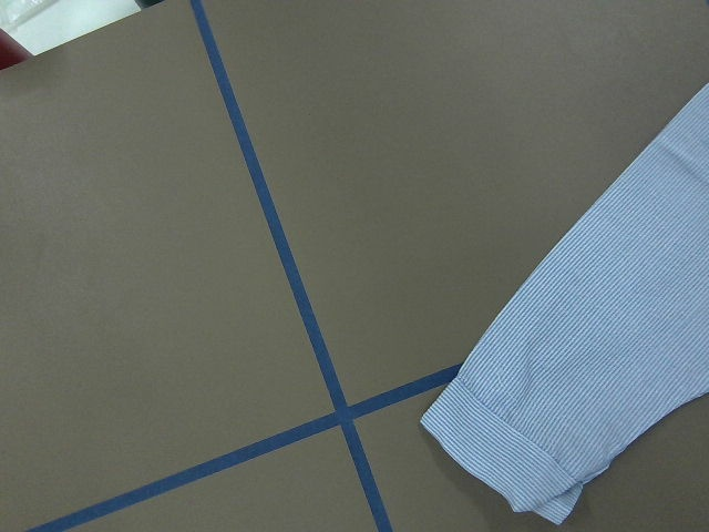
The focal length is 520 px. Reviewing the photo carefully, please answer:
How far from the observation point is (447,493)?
0.37 metres

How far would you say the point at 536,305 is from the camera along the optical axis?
0.39 meters

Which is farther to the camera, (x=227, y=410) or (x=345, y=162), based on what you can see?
(x=345, y=162)

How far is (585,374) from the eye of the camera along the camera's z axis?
376 millimetres

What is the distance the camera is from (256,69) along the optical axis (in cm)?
44.5

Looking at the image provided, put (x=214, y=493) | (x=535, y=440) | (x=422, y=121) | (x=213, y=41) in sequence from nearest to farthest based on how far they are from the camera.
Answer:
1. (x=535, y=440)
2. (x=214, y=493)
3. (x=422, y=121)
4. (x=213, y=41)

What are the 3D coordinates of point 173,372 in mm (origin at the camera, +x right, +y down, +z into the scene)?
(-143, 82, 405)

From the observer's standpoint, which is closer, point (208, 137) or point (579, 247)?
point (579, 247)

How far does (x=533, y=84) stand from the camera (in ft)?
1.37

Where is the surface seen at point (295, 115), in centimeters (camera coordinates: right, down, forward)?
(-5.0, -12.9, 43.4)

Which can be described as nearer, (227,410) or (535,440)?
(535,440)

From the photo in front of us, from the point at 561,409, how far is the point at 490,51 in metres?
0.29

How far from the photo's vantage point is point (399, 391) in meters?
0.39

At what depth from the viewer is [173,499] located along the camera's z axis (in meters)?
0.39

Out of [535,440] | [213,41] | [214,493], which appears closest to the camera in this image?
[535,440]

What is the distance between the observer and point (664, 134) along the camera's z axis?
400 millimetres

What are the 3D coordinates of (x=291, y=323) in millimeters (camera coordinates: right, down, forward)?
(-49, 42, 403)

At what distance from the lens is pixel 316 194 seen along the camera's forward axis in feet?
1.38

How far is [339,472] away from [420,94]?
1.002 ft

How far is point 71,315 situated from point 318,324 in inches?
8.07

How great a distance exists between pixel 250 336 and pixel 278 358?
2.8cm

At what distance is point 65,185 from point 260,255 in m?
0.19

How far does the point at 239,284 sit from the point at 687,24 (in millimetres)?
418
